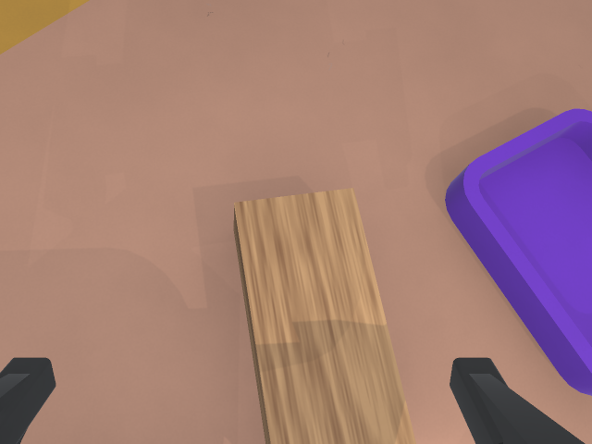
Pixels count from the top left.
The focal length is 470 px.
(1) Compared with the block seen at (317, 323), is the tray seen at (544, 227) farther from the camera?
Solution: Yes
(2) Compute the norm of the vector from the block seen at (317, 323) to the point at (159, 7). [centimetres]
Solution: About 15.3 cm
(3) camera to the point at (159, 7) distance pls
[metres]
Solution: About 0.202 m
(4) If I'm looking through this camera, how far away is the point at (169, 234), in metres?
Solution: About 0.168 m
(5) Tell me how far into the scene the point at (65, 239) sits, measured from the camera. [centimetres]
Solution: About 16.3 cm
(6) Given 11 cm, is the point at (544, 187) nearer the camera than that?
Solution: No
